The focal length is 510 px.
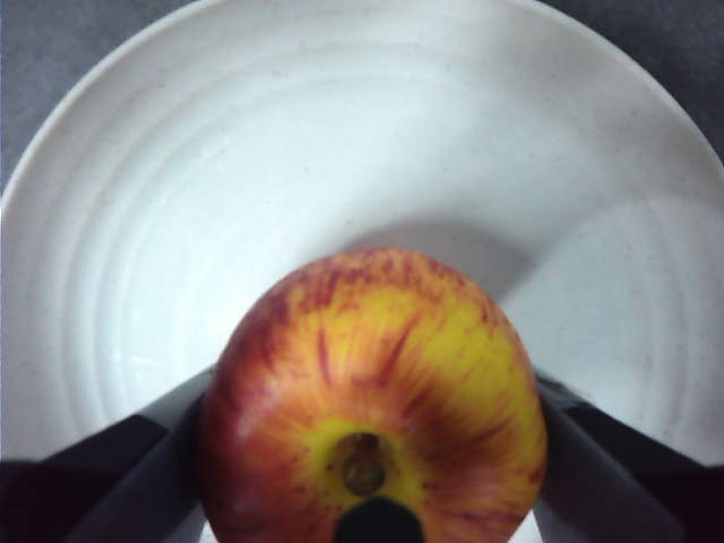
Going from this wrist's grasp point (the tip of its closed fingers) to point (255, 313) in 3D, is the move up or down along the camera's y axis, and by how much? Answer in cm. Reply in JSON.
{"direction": "up", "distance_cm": 1.8}

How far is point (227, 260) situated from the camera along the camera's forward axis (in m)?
0.145

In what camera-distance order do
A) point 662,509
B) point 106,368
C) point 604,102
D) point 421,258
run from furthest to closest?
1. point 106,368
2. point 604,102
3. point 421,258
4. point 662,509

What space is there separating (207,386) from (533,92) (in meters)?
0.103

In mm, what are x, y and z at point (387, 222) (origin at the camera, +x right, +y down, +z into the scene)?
(5, -13, 142)

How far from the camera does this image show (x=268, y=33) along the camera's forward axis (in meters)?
0.120

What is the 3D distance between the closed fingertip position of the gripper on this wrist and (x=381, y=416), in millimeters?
52

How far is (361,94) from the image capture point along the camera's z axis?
5.24 inches

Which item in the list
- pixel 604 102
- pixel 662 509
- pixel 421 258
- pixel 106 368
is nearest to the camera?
pixel 662 509

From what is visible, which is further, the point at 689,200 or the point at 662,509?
the point at 689,200

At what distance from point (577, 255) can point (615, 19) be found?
2.49 inches

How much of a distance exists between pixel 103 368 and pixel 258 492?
0.285 ft

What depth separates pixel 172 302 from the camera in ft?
0.482

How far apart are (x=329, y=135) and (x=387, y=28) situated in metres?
0.030

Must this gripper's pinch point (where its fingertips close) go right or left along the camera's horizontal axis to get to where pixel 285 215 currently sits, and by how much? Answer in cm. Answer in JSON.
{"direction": "left", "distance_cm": 2.4}

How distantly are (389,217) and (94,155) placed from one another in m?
0.076

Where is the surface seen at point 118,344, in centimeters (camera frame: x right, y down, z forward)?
(-7.3, 2.1, 14.7)

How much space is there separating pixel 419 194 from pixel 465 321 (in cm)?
6.1

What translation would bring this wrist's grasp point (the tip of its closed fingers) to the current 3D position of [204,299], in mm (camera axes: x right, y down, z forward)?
(-48, -17, 14)

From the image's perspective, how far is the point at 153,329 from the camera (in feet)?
0.485

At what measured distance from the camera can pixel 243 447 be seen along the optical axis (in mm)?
85

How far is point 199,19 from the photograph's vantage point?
0.114 metres

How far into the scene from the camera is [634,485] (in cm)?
7.8

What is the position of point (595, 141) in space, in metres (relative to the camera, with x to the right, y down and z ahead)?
(0.056, -0.032, 0.129)

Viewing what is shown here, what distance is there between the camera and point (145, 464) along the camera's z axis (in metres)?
0.083

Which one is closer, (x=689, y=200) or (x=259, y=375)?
(x=259, y=375)
